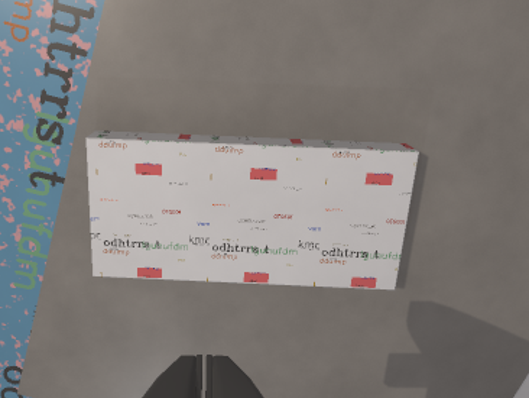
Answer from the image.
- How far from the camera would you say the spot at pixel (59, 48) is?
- I'd estimate 14.0 inches.
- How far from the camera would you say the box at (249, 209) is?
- I'd estimate 14.2 inches.
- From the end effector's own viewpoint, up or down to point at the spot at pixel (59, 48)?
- Nudge it up.
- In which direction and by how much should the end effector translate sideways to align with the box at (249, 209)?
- 1.2 inches right, approximately.
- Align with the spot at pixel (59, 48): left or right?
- Left.
